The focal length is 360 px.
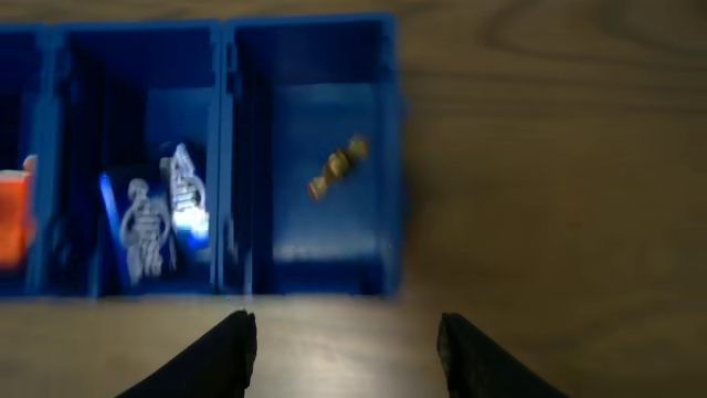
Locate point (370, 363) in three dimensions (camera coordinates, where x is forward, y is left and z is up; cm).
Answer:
(26.6, -1.4, -11.8)

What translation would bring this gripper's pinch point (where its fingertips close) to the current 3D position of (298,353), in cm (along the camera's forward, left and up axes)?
(16.8, 3.9, -8.1)

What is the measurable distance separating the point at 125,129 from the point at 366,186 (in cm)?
18.0

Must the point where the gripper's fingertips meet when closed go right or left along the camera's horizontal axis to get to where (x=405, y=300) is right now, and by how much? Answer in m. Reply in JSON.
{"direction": "right", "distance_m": 0.040}

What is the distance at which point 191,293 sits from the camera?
0.241 metres

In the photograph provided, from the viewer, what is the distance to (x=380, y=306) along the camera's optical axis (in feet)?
0.885

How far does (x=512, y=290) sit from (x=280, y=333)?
17.6 centimetres

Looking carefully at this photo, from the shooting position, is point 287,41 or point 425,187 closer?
point 287,41

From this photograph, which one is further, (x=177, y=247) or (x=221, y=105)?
(x=177, y=247)

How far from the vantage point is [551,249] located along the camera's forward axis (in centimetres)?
27.3

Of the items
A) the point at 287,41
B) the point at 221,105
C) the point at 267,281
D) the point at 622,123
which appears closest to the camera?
the point at 221,105

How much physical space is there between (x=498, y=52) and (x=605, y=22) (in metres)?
0.091

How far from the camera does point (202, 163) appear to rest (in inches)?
10.77

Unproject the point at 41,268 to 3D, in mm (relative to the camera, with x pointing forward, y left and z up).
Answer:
(196, 169, -36)

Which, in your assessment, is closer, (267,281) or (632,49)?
(267,281)

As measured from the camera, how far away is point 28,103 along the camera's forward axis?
287mm

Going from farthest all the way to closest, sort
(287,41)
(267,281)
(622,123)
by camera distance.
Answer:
(622,123) → (267,281) → (287,41)

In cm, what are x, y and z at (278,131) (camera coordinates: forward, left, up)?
(28.2, 5.7, 5.6)

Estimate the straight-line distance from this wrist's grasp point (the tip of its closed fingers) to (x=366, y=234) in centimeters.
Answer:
17.5

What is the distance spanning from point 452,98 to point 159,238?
0.239 metres

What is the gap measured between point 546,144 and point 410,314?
0.169 meters

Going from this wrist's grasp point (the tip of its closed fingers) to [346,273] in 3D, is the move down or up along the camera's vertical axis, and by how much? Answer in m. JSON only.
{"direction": "down", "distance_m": 0.023}

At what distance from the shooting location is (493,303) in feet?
0.884

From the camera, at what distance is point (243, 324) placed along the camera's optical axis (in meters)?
0.085

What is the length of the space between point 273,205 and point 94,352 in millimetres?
173

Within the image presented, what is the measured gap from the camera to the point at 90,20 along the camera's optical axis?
29.7cm

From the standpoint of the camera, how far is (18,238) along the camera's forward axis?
0.246 meters
